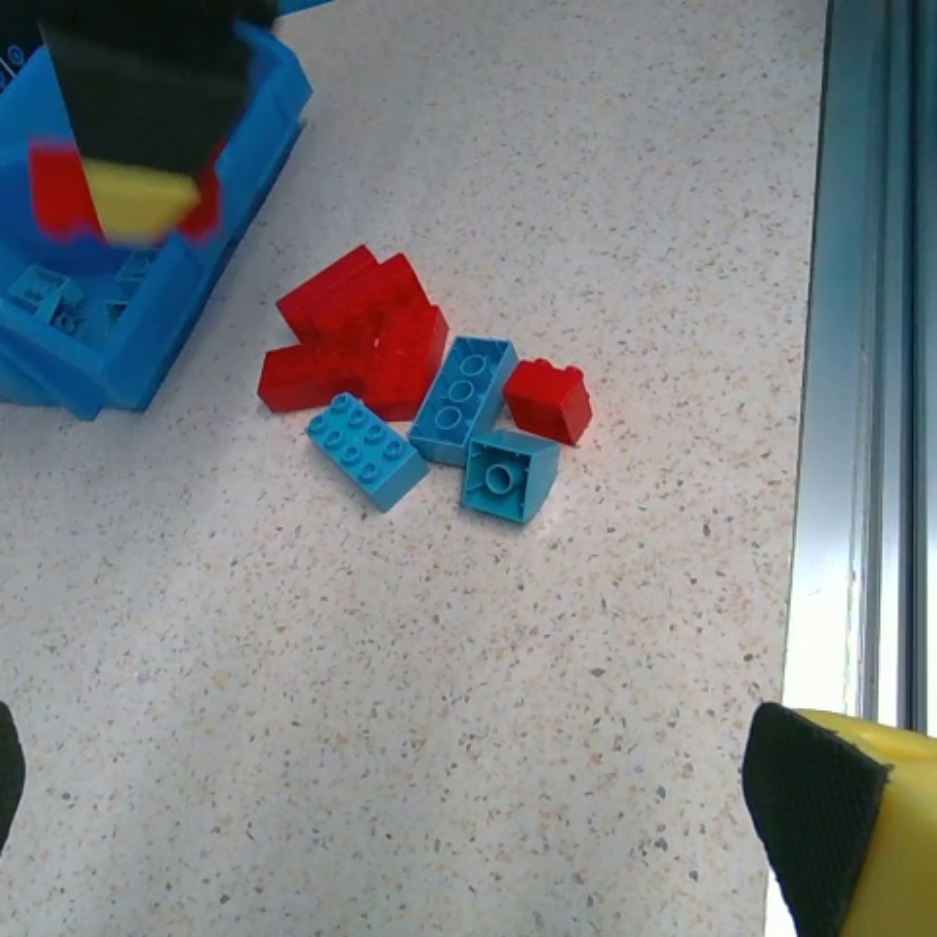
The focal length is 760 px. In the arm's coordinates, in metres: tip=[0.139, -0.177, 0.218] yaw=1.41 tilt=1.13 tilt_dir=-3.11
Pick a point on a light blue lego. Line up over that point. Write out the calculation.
Light blue lego: pixel (381, 463)
Spot straight below the gripper: (626, 912)
Error right in the picture ≈ -0.078 m
Error up in the picture ≈ 0.190 m
Picture right, in the arm's axes = (cos(yaw), sin(yaw)) = (cos(1.41), sin(1.41)) = (0.160, 0.987)
Picture up, in the arm's axes = (-sin(yaw), cos(yaw)) = (-0.987, 0.160)
Move = error right × picture right + error up × picture up = -0.078 × (0.160, 0.987) + 0.190 × (-0.987, 0.160) = (-0.200, -0.047) m
New position = tip + move = (0.139, -0.177) + (-0.200, -0.047) = (-0.061, -0.224) m
Length of the move = √((-0.200)² + (-0.047)²) = 0.205 m
Lined up before the move (within 0.02 m)? 0.205 ≥ 0.02, so no
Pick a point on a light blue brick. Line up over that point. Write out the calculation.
Light blue brick: pixel (512, 467)
Spot straight below the gripper: (626, 912)
Error right in the picture ≈ -0.015 m
Error up in the picture ≈ 0.168 m
Picture right, in the arm's axes = (cos(yaw), sin(yaw)) = (cos(1.41), sin(1.41)) = (0.160, 0.987)
Picture up, in the arm's axes = (-sin(yaw), cos(yaw)) = (-0.987, 0.160)
Move = error right × picture right + error up × picture up = -0.015 × (0.160, 0.987) + 0.168 × (-0.987, 0.160) = (-0.168, 0.012) m
New position = tip + move = (0.139, -0.177) + (-0.168, 0.012) = (-0.029, -0.165) m
Length of the move = √((-0.168)² + 0.012²) = 0.168 m
Lined up before the move (within 0.02 m)? 0.168 ≥ 0.02, so no
